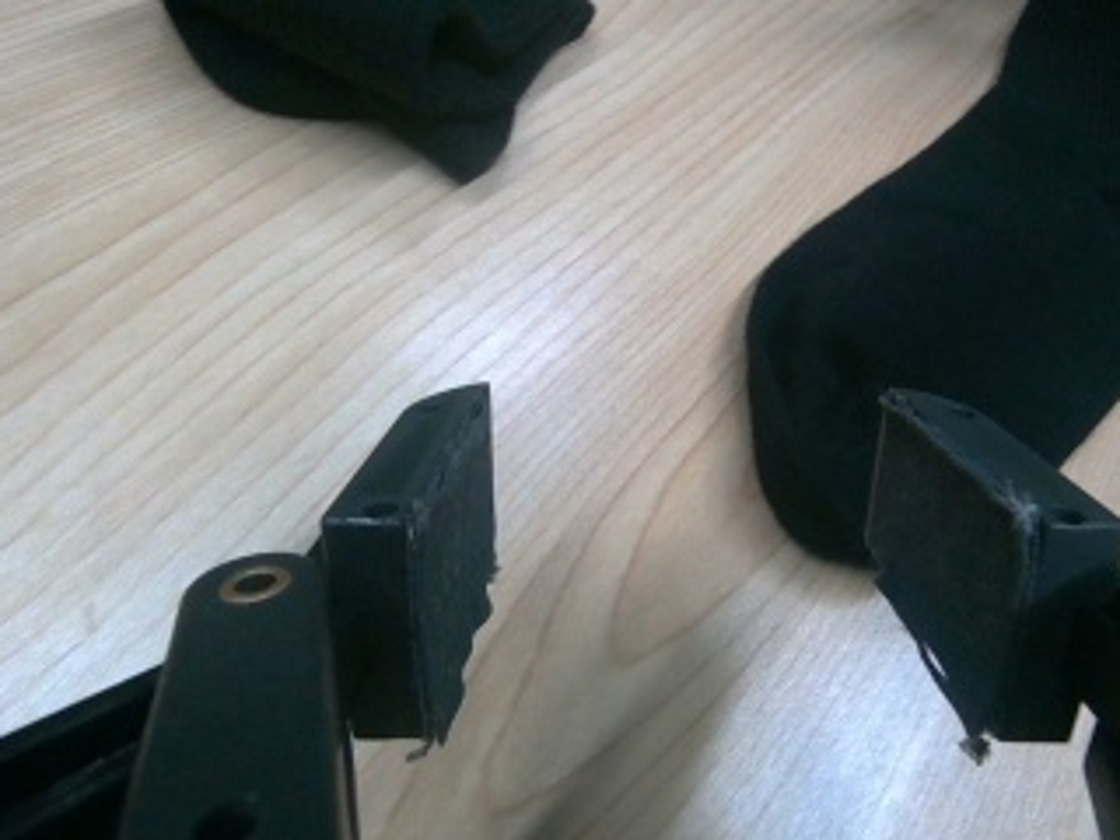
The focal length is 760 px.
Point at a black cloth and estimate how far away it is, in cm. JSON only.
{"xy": [999, 281], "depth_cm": 17.8}
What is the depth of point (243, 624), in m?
0.061
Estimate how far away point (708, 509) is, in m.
0.136
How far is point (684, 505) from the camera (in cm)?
13.6
